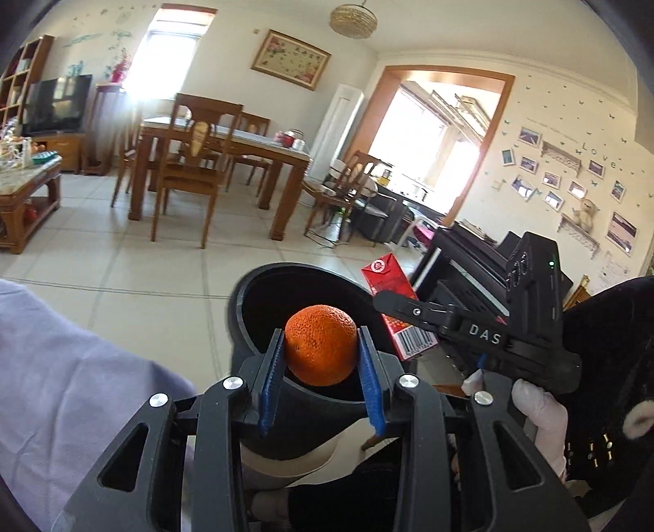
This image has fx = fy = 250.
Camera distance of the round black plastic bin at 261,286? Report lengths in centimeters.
35.4 cm
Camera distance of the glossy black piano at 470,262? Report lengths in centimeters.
134.0 cm
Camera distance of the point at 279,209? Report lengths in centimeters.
211.4 cm
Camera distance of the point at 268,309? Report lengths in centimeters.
38.4 cm
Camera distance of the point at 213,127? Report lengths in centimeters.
123.2 cm
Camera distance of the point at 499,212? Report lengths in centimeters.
156.2 cm
